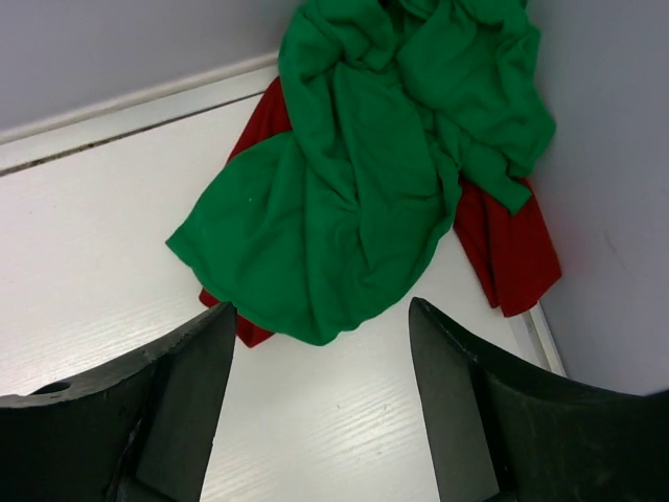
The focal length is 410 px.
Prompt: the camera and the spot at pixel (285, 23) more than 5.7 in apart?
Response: Yes.

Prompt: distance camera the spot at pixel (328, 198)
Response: Approx. 32.3 cm.

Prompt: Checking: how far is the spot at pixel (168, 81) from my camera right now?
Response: Approx. 34.5 cm.

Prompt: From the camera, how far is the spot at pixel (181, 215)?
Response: Approx. 33.9 cm.

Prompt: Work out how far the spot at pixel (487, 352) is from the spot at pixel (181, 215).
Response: Approx. 29.8 cm.

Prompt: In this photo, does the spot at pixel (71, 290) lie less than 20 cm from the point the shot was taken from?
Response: No.

